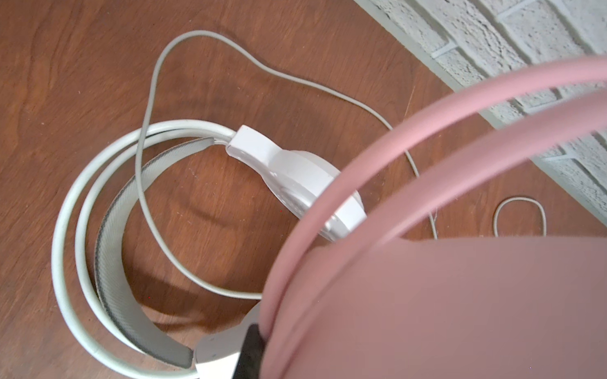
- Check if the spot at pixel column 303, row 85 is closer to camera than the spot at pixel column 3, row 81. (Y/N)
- N
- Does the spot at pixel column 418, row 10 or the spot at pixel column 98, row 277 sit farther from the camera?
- The spot at pixel column 418, row 10
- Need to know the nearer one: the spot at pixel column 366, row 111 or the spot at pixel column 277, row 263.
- The spot at pixel column 277, row 263
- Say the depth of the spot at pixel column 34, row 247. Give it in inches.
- 7.2 inches
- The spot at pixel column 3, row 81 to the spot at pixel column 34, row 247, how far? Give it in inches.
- 4.6 inches
